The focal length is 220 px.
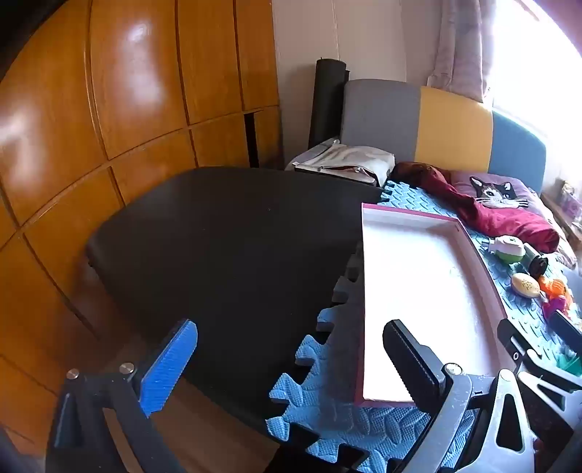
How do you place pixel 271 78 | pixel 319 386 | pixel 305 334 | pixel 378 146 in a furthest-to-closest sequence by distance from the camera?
pixel 271 78, pixel 378 146, pixel 305 334, pixel 319 386

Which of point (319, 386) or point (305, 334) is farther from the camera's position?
point (305, 334)

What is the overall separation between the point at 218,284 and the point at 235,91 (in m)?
1.08

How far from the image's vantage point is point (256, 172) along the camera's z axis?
636mm

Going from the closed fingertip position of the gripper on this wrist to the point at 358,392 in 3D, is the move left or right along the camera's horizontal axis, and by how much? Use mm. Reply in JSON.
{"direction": "right", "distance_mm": 57}

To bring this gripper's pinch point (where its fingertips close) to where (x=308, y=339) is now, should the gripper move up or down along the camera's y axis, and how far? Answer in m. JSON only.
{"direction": "down", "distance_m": 0.051}

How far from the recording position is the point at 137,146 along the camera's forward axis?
1.963ft

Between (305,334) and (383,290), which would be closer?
(305,334)

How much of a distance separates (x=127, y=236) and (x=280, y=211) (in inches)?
14.50

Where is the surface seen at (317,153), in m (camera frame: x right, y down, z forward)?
(0.116, -0.400, 0.820)

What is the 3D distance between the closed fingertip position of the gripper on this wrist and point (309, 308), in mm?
129

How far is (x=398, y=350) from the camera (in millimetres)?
88

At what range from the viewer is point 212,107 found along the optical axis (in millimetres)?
831

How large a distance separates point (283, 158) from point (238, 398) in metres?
1.55

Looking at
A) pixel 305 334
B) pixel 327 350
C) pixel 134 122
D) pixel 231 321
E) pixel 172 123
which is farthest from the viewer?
pixel 172 123

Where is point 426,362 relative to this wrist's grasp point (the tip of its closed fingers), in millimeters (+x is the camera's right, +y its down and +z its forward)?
(54, 7, -63)

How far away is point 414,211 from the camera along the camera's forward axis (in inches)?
13.28

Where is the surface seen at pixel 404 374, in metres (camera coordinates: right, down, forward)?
(0.052, 0.054, 0.080)

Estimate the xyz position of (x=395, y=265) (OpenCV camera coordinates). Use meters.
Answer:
(0.146, 0.015, 0.280)

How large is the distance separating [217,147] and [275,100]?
60.5 cm

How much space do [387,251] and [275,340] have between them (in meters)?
0.20

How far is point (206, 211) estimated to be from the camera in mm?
472

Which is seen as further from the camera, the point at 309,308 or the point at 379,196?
the point at 379,196

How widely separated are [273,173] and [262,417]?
1.961 ft

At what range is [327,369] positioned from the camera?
18.7cm

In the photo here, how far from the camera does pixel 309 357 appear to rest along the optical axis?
19.7 centimetres

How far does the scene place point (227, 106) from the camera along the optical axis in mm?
900
